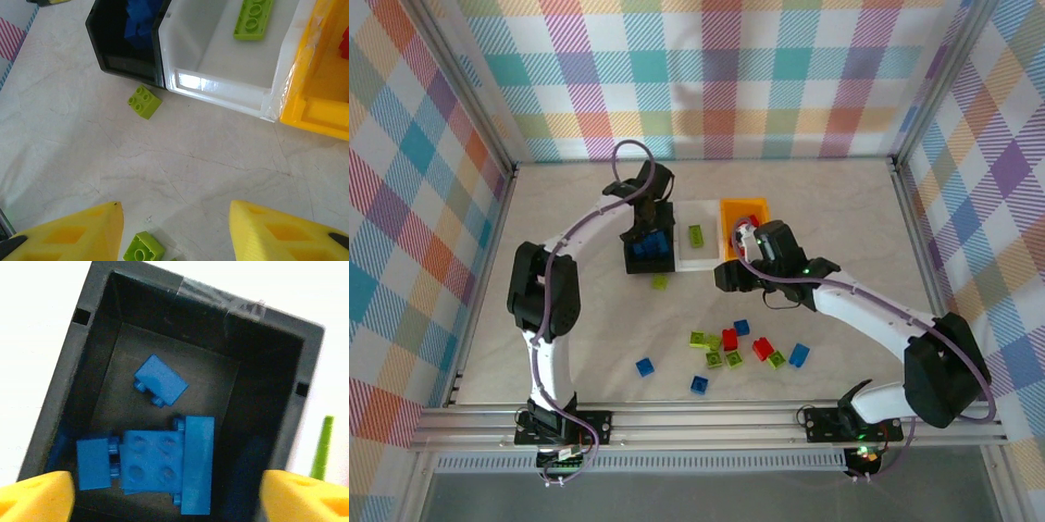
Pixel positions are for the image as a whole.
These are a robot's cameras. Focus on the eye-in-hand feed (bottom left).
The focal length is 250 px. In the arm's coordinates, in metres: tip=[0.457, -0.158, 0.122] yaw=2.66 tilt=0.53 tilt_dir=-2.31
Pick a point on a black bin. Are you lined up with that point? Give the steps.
Black bin: pixel (80, 352)
Spot straight below the gripper: (151, 452)
Error right in the picture ≈ -0.036 m
Error up in the picture ≈ 0.053 m
Picture right, in the arm's axes = (cos(yaw), sin(yaw)) = (cos(2.66), sin(2.66)) = (-0.886, 0.463)
Picture up, in the arm's axes = (-sin(yaw), cos(yaw)) = (-0.463, -0.886)
Move = error right × picture right + error up × picture up = -0.036 × (-0.886, 0.463) + 0.053 × (-0.463, -0.886) = (0.007, -0.064) m
Target = tip + move = (0.457, -0.158) + (0.007, -0.064) = (0.464, -0.222) m
Length of the move = √(0.007² + (-0.064)²) = 0.064 m
Lined up (within 0.02 m)? 0.064 ≥ 0.02, so no
